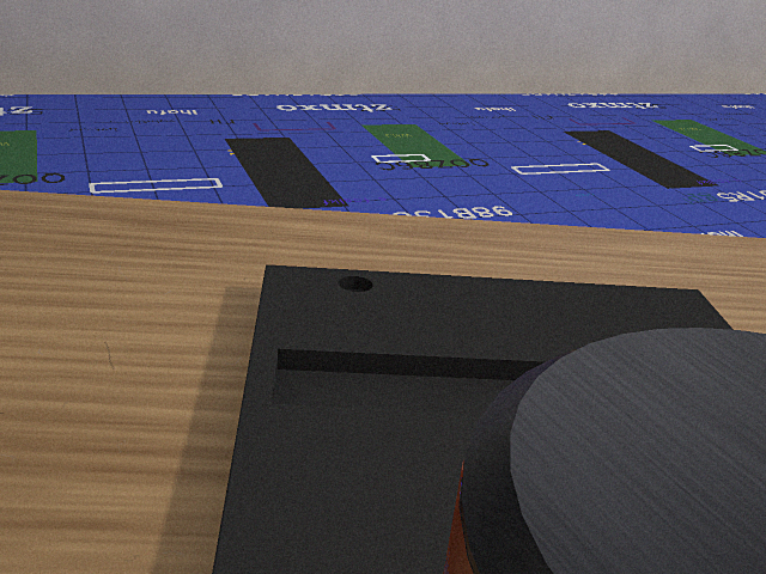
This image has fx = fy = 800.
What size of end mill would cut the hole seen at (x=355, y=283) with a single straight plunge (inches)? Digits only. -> 0.5
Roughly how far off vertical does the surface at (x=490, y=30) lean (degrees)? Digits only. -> 0
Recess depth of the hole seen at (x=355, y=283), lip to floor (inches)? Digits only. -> 0.2
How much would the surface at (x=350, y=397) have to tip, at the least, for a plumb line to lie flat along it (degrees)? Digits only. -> 90
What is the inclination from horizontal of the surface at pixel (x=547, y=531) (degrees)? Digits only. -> 0
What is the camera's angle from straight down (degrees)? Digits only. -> 63
